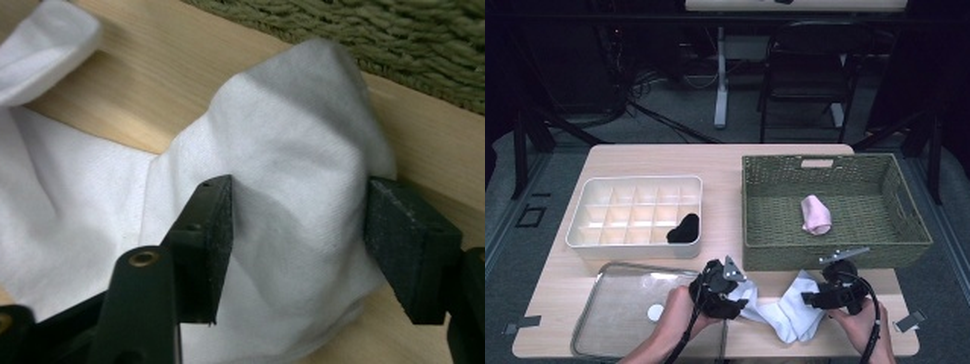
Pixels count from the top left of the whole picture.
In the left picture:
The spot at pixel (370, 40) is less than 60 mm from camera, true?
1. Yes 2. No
2. No

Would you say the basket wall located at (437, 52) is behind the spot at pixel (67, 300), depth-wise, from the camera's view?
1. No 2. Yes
1. No

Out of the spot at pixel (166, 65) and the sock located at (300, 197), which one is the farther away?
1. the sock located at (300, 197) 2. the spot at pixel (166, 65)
2. the spot at pixel (166, 65)

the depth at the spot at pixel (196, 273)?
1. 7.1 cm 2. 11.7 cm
1. 7.1 cm

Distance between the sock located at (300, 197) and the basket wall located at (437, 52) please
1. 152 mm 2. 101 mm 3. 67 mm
3. 67 mm

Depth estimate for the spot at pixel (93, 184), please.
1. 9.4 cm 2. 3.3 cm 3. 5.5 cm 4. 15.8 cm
4. 15.8 cm

